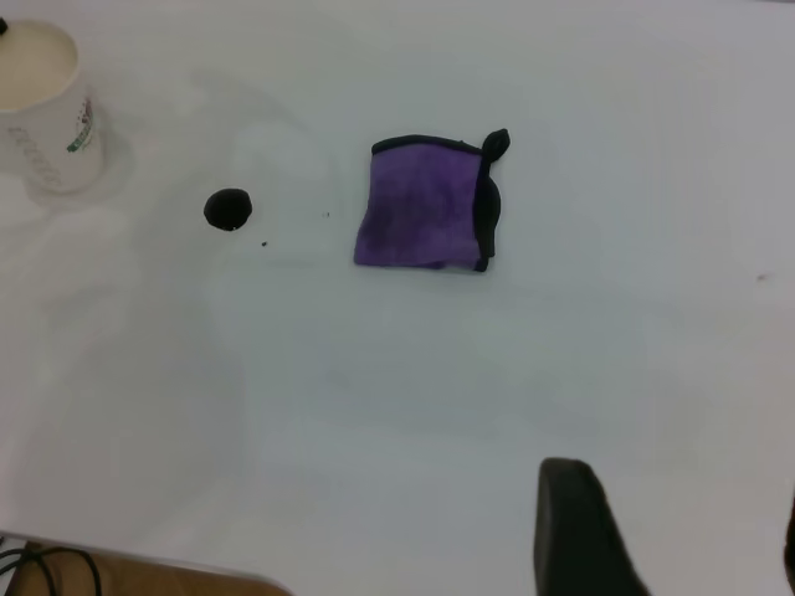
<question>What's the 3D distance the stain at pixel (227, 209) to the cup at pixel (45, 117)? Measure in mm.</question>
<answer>145 millimeters</answer>
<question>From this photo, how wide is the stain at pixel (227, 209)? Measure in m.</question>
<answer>0.039 meters</answer>
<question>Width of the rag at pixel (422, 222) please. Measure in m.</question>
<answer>0.103 meters</answer>
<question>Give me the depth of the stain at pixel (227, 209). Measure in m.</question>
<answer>0.610 meters</answer>
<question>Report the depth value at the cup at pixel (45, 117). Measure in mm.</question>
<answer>536 millimeters</answer>
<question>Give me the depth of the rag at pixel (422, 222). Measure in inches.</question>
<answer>22.7 inches</answer>
